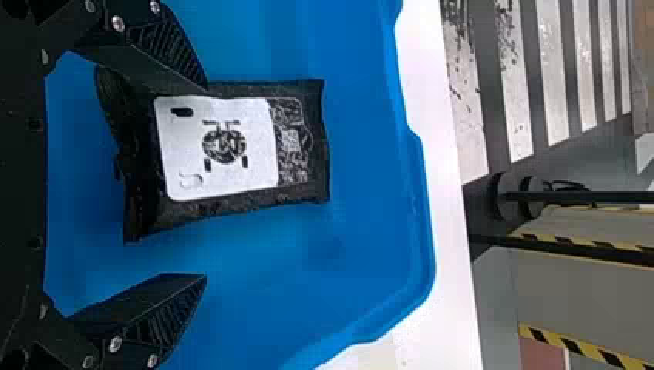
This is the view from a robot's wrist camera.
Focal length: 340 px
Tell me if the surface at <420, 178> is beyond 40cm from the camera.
No
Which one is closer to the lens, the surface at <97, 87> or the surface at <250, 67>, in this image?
surface at <97, 87>
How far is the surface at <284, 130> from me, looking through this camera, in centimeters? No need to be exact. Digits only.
22
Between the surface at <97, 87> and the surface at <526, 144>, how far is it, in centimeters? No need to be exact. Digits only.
276
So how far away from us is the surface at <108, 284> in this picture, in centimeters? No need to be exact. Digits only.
18
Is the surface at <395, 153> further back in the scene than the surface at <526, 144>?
No
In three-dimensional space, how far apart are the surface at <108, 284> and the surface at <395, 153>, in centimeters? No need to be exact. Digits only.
19
